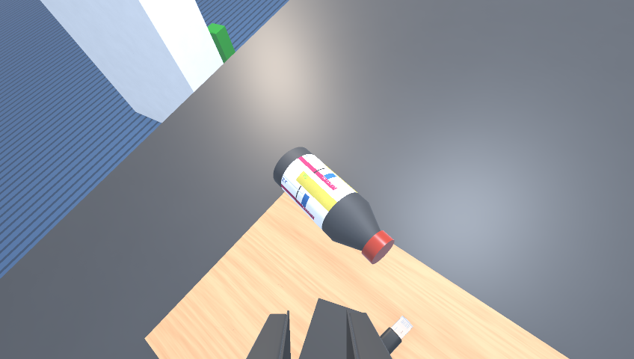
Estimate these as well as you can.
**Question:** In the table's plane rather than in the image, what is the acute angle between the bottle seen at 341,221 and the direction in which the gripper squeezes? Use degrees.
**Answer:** approximately 51°

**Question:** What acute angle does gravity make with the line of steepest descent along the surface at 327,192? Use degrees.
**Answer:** approximately 84°

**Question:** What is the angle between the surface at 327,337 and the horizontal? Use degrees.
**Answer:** approximately 0°

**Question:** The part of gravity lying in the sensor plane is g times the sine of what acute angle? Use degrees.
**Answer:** approximately 34°

